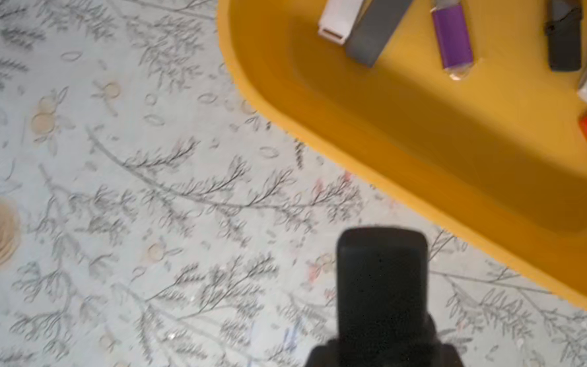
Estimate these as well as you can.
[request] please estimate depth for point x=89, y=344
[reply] 29.6 cm
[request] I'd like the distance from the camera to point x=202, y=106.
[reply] 26.9 cm
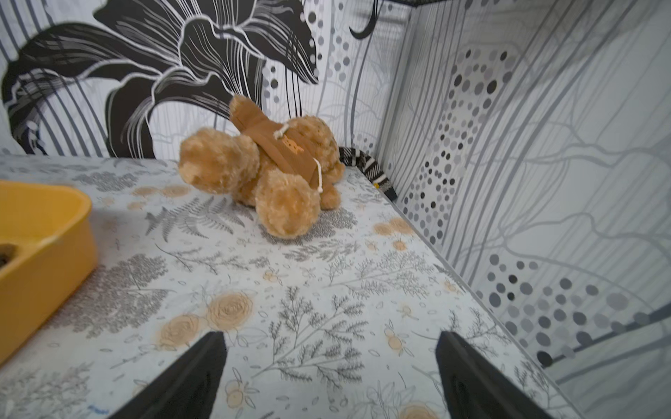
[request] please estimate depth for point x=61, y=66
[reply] 36.4 cm
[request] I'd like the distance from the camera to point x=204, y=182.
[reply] 23.8 cm
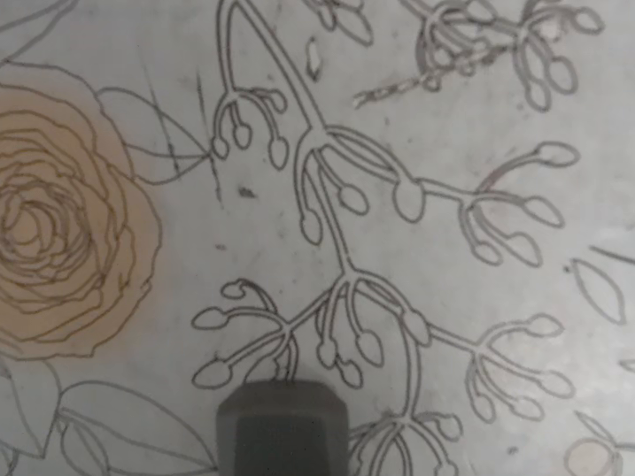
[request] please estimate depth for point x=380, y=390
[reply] 8.7 cm
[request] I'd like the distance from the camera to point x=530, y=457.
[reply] 9.1 cm
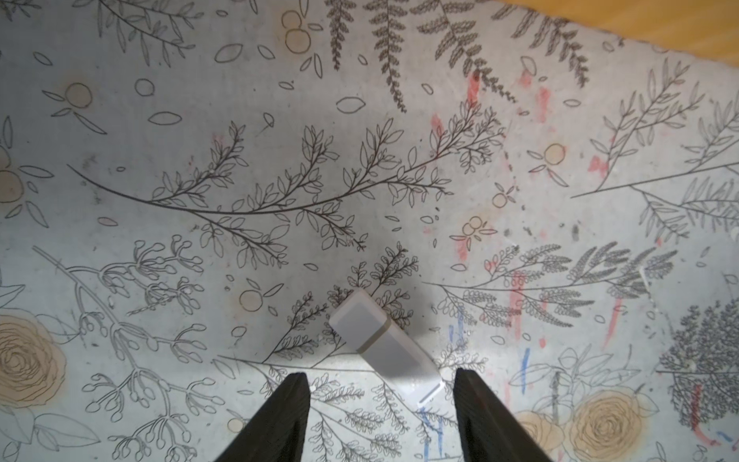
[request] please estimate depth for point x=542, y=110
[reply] 9.6 cm
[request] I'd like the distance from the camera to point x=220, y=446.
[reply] 11.6 cm
